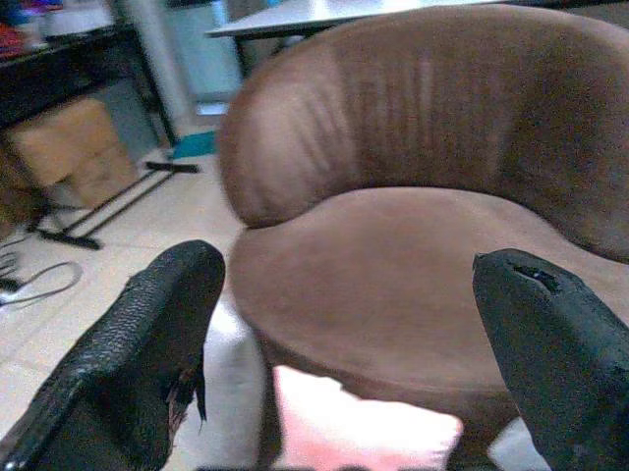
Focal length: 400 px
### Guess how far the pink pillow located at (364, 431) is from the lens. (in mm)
Around 551 millimetres.

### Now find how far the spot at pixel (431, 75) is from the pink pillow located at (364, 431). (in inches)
Around 28.0 inches.

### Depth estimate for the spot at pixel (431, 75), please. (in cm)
Around 85.3 centimetres.

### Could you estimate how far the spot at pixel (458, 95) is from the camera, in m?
Around 0.841 metres.

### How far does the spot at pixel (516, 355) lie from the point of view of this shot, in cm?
Around 8.3 centimetres.

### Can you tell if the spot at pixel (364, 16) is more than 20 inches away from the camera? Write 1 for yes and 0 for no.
1

